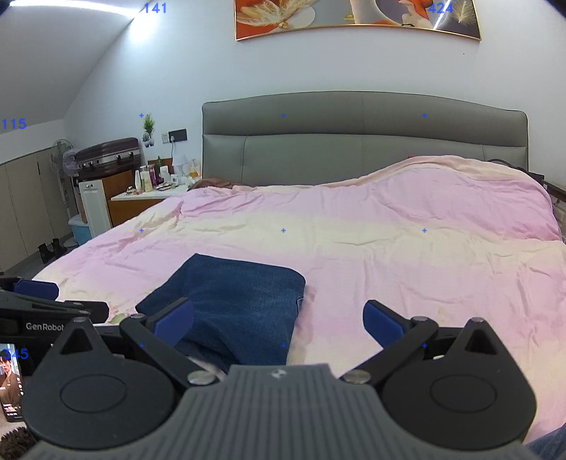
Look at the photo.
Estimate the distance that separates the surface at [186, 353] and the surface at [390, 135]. approximately 1.272 metres
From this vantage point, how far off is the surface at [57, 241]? approximately 2.176 metres
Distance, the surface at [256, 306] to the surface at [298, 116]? approximately 1.173 metres
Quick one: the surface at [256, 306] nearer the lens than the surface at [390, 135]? yep
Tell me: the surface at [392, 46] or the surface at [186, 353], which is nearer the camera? the surface at [186, 353]
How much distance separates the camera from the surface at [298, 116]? approximately 1.330 metres
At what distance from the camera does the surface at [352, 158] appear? approximately 1.230 metres
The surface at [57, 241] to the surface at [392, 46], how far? approximately 3.474 metres
